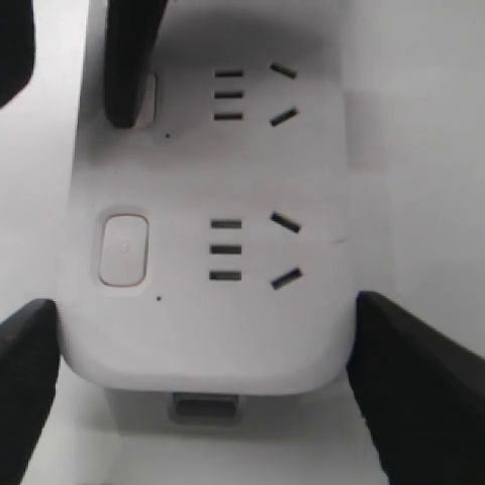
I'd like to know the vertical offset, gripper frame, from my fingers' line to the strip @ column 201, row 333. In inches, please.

About 0.4 inches up.

